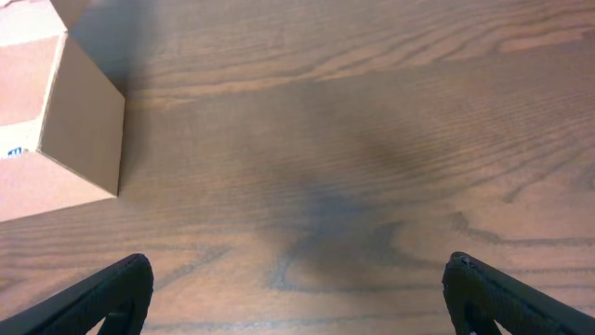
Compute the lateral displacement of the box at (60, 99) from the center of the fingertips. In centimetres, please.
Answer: 20.1 to the left
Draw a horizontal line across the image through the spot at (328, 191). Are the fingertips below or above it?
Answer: below
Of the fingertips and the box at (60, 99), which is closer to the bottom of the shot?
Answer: the fingertips
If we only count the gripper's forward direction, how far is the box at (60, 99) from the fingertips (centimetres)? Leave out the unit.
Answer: 18.2
